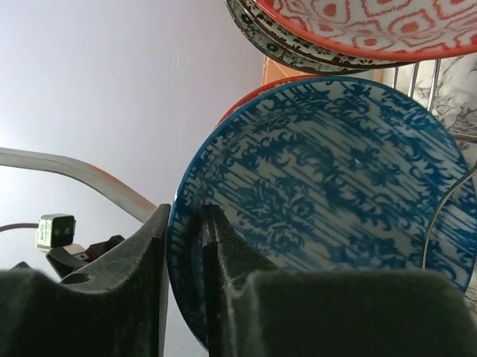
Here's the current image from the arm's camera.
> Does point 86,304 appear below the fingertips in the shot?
yes
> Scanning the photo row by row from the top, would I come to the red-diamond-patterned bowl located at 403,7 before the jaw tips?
yes
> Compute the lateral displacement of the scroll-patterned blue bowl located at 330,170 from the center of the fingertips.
right by 0.064 m
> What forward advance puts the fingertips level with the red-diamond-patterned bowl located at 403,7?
0.034 m
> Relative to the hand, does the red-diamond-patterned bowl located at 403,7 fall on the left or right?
right
